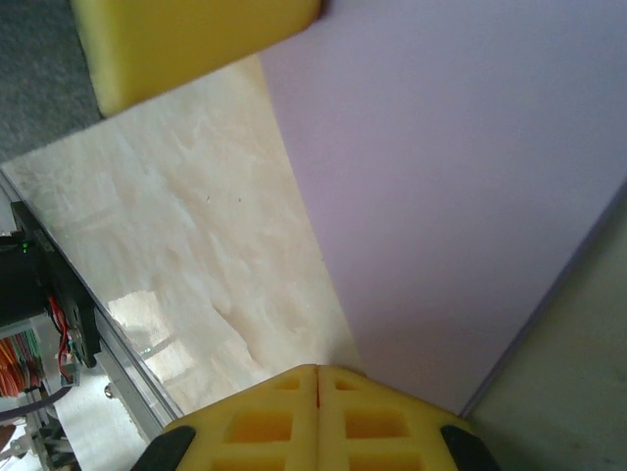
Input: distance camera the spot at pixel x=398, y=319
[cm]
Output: 7.5 cm
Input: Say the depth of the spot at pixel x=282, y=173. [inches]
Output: 3.5 in
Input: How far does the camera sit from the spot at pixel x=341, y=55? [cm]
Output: 6.8 cm
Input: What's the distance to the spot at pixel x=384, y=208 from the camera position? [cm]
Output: 7.0 cm
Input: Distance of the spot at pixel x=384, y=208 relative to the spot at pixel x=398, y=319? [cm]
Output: 2.2 cm
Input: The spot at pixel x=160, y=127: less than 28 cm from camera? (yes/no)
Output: yes
